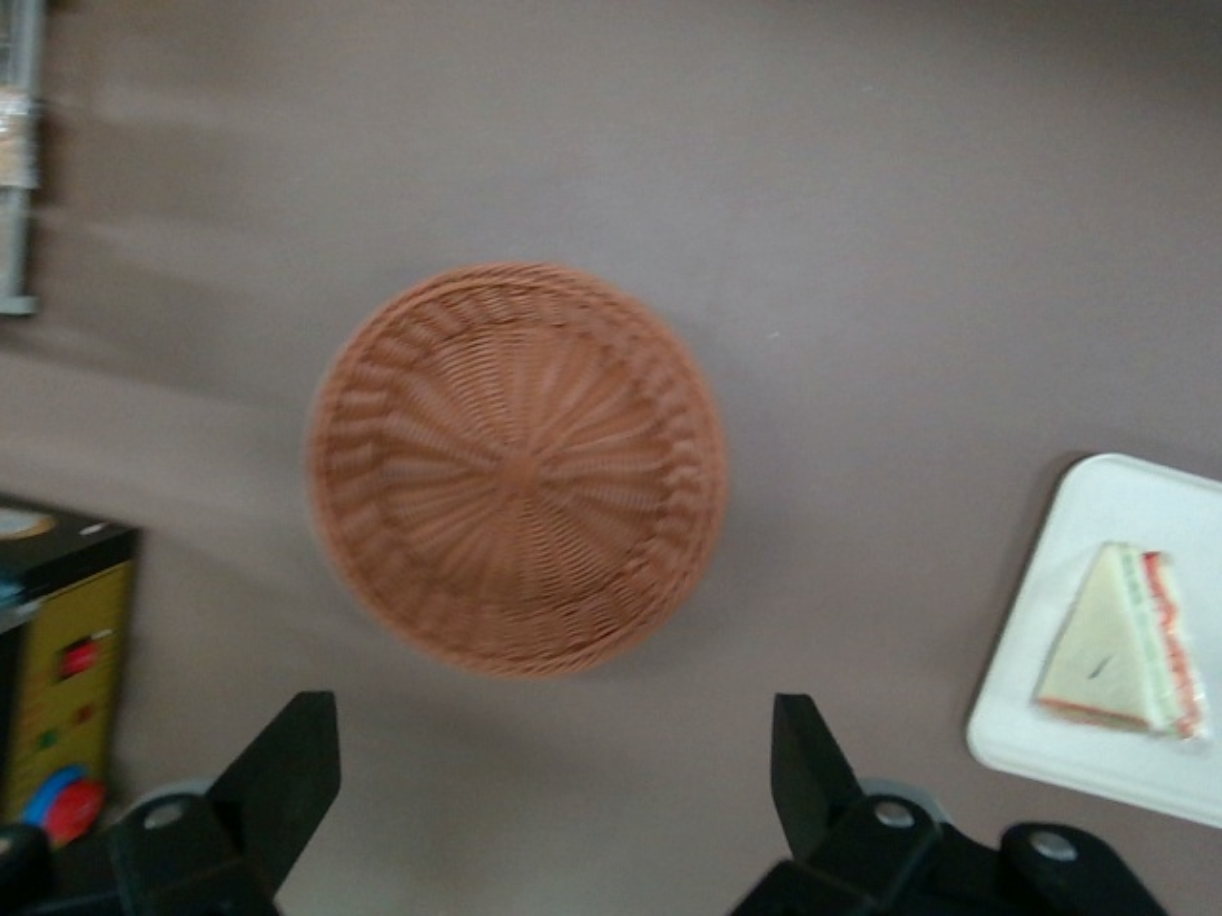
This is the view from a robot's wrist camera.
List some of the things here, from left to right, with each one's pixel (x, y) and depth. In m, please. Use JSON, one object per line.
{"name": "yellow black box", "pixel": [67, 577], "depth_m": 0.511}
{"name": "round wicker basket", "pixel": [520, 470], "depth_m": 0.561}
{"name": "white square plate", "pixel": [1104, 497], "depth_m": 0.562}

